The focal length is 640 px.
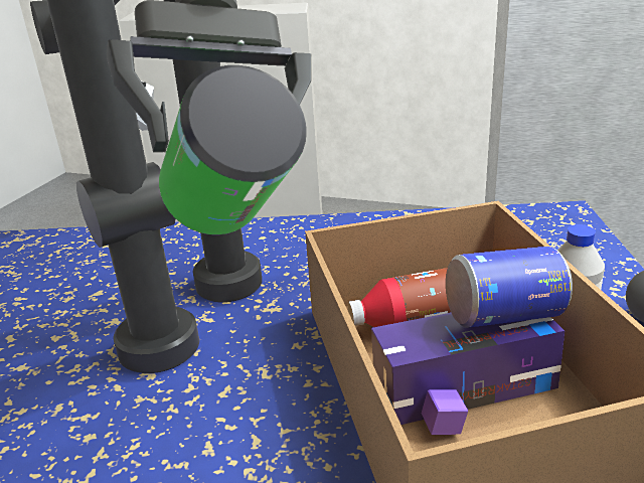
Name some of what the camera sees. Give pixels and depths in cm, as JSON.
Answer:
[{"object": "can", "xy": [507, 286], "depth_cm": 60.9}, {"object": "bottle", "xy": [401, 299], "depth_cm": 74.2}]

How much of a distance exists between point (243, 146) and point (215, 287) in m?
0.521

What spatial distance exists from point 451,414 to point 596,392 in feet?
0.565

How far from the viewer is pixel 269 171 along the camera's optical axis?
364 mm

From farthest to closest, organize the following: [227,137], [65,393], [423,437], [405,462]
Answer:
[65,393], [423,437], [405,462], [227,137]

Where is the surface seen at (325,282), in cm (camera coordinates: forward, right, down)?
(69.3, 0.4, 4.4)

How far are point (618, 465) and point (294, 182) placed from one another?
1.989m

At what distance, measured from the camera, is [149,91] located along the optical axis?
1.087 metres

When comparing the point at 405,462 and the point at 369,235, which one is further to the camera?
the point at 369,235

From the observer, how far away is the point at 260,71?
0.380 m

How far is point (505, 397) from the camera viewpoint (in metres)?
0.659

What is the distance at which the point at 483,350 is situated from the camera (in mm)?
626

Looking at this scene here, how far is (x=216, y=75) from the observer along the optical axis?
369 mm

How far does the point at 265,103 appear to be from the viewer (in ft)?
1.230

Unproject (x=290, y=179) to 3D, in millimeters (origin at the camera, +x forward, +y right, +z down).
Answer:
(2425, -120, -235)

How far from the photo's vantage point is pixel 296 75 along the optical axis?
1.452ft

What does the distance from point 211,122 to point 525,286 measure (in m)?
0.380

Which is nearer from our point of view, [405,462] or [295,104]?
[295,104]
